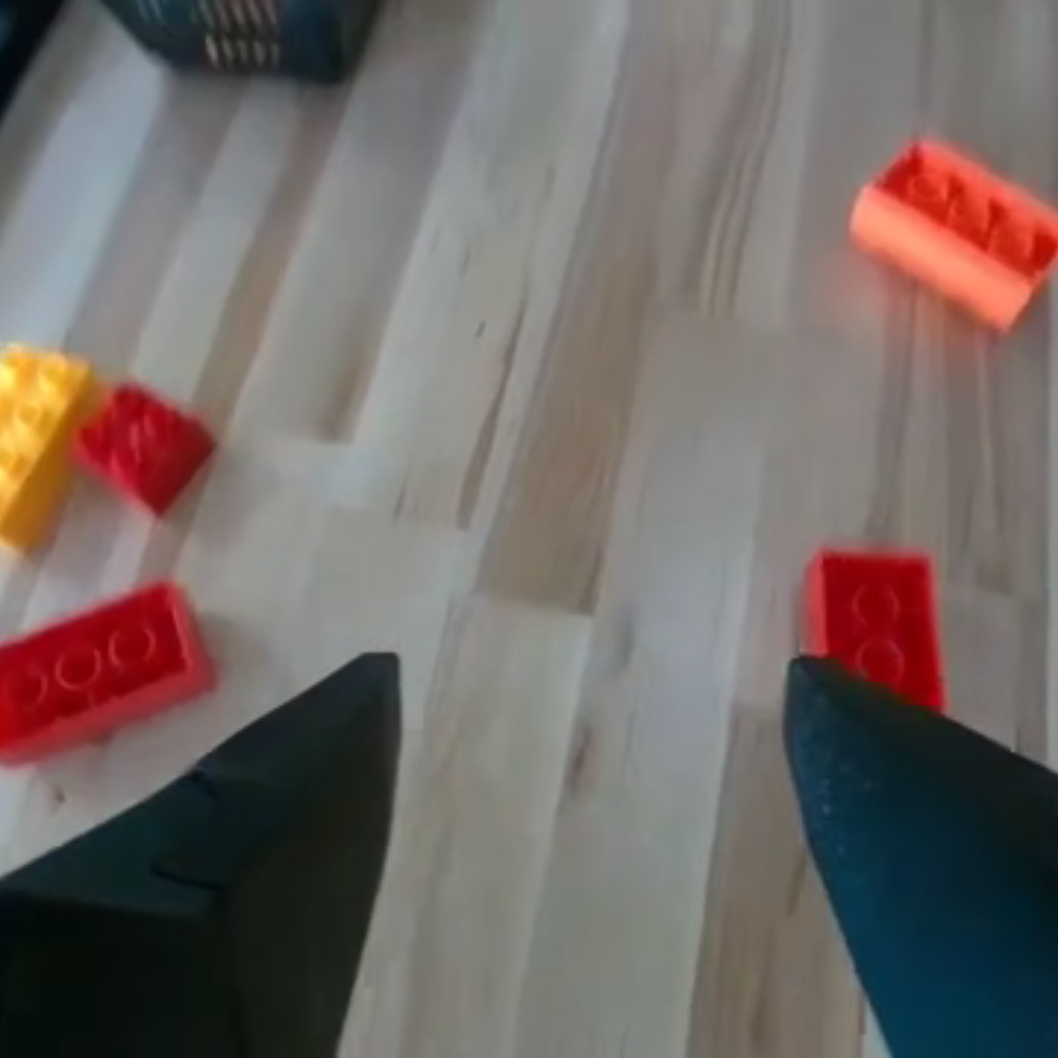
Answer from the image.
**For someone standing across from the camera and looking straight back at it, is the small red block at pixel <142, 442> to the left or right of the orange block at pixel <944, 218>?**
Right

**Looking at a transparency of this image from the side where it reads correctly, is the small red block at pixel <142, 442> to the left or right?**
Left

